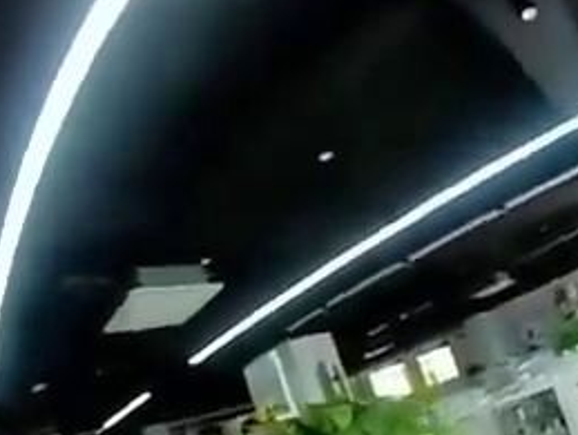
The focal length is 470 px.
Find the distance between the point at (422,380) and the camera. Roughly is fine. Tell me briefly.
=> The distance between the lens and the point at (422,380) is 483 cm.
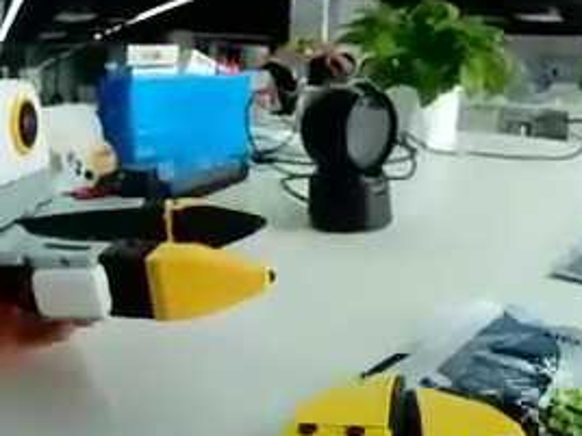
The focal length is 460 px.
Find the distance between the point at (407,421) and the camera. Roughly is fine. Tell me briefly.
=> The distance between the lens and the point at (407,421) is 10 cm.
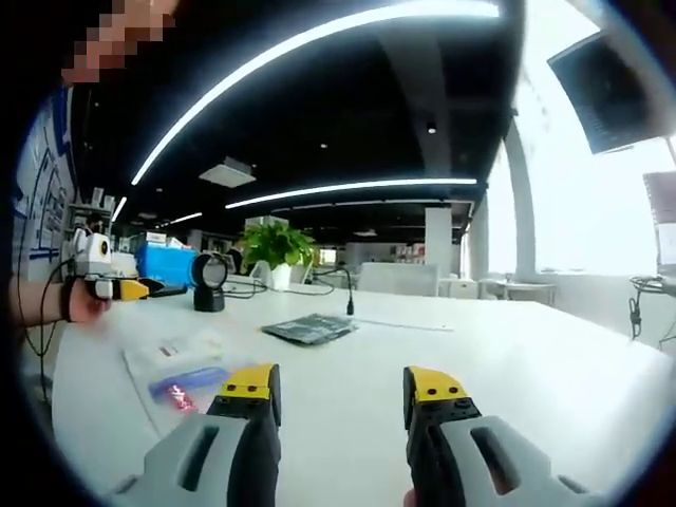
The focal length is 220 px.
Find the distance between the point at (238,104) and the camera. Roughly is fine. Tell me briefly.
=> The distance between the lens and the point at (238,104) is 207 cm.
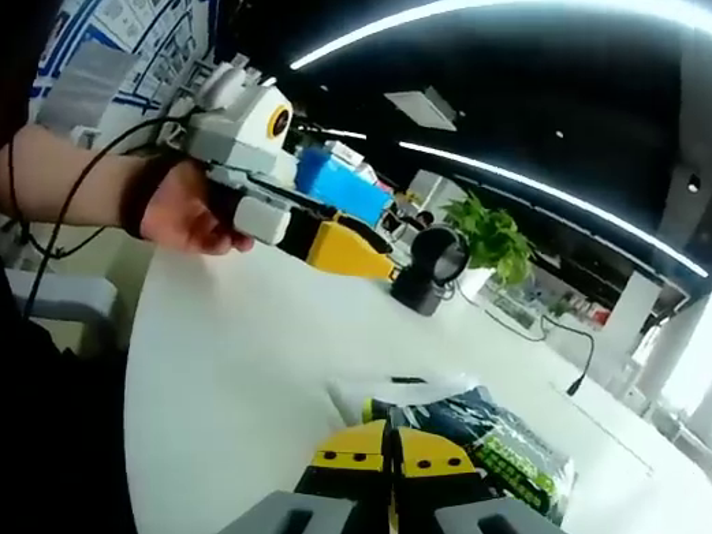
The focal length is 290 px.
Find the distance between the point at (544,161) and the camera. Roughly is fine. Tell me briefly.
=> The distance between the lens and the point at (544,161) is 312 cm.
